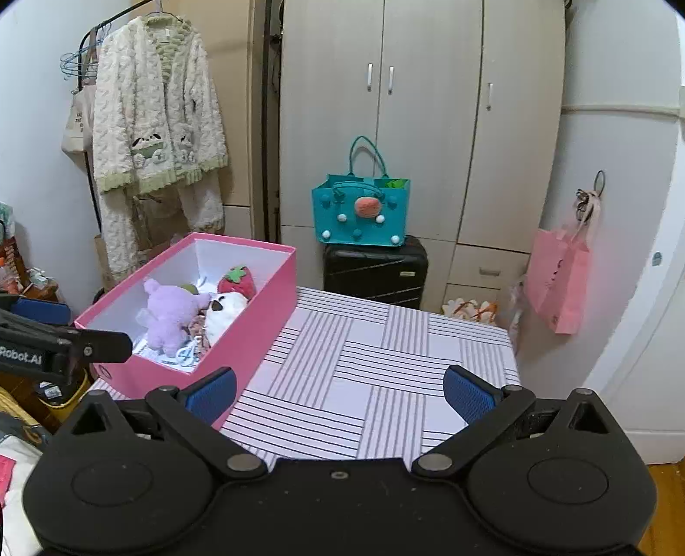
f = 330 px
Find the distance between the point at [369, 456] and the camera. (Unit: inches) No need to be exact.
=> 12 in
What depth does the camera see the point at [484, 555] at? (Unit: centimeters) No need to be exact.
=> 3 cm
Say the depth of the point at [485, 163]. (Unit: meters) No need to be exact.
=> 1.03 m
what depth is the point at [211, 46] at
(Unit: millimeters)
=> 976 mm
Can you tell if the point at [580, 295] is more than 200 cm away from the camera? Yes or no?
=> no
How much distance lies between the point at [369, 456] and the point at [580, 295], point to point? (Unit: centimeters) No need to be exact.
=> 78 cm
